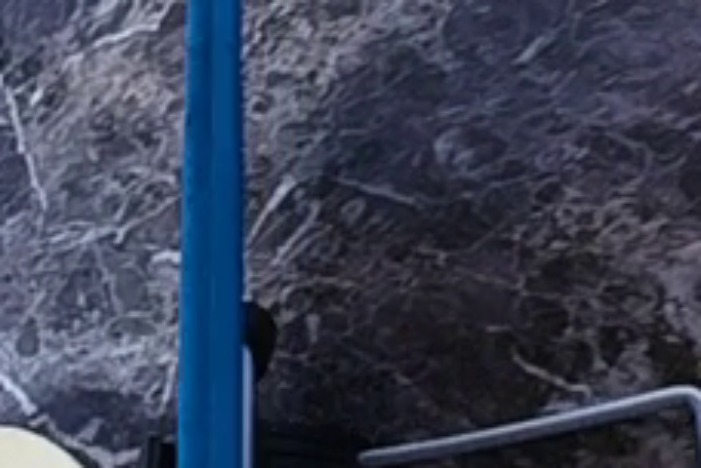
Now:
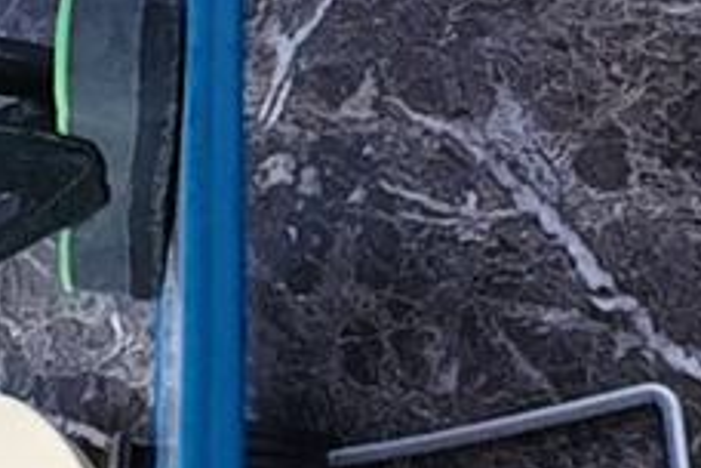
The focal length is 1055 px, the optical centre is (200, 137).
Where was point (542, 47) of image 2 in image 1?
[0, 283]
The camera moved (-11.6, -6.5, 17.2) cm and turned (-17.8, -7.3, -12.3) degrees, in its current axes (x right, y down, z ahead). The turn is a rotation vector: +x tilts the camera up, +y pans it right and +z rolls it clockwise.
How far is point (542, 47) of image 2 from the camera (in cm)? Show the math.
Match in image 1: (0, 283)
Lens distortion: too large to triangulate
Depth by eye ≈ 27.0 cm
